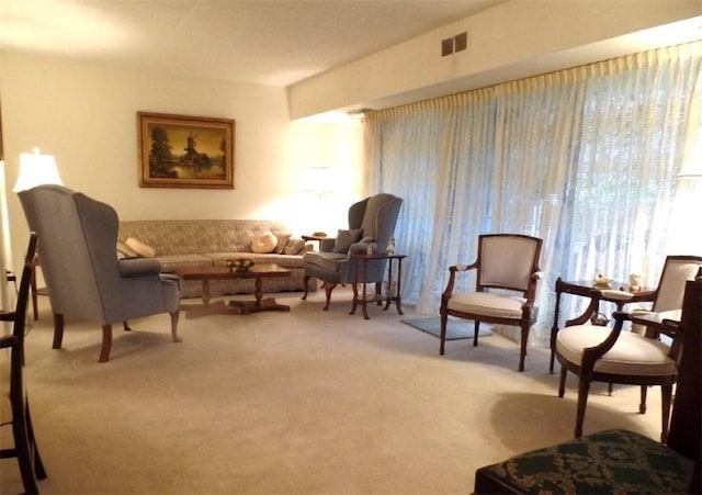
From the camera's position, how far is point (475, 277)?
4648 mm

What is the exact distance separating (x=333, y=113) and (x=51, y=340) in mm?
3930

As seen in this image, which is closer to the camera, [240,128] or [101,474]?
[101,474]

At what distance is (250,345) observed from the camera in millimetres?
3879

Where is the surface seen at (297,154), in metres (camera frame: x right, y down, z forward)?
(-0.76, -1.33, 6.99)

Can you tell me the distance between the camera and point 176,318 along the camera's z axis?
391cm

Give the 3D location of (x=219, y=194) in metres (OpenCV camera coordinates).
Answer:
(-1.75, -0.70, 6.53)

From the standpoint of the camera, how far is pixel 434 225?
512 cm

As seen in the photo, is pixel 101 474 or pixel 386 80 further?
pixel 386 80

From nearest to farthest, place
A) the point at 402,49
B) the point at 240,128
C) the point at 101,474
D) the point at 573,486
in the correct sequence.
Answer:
the point at 573,486
the point at 101,474
the point at 402,49
the point at 240,128

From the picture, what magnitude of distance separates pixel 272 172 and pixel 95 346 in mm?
3670

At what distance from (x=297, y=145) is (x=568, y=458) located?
6125 millimetres

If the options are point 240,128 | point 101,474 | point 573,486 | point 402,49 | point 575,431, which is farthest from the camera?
point 240,128

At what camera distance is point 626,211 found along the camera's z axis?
3.43 metres

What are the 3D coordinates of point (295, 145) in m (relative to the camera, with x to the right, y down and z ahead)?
(-0.79, -1.45, 6.97)

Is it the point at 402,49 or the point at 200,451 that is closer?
the point at 200,451

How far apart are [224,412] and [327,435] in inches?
24.4

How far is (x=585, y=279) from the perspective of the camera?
3.67 meters

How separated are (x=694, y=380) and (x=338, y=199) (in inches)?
228

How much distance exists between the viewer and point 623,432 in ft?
5.05

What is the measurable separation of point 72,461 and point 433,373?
2.16 meters

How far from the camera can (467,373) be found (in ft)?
11.1

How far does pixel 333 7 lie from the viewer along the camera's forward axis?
3.74 meters
